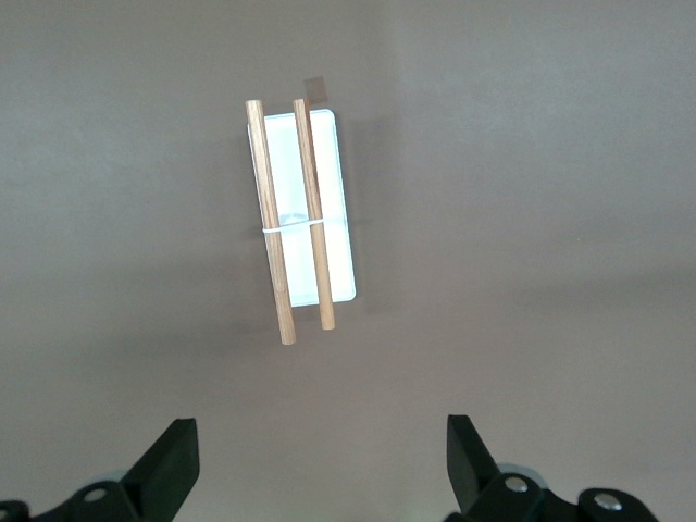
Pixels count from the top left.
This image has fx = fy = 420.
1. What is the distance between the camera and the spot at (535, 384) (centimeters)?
The spot at (535, 384) sits about 59.2 cm away.
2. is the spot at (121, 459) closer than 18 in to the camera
no
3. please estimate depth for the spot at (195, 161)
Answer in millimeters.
It's roughly 521 mm from the lens.
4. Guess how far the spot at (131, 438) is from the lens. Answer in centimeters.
Looks like 60.2 cm.
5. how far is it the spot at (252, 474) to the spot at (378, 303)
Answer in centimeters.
Roughly 31.9 cm.
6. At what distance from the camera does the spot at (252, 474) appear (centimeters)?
That's 61.7 cm.
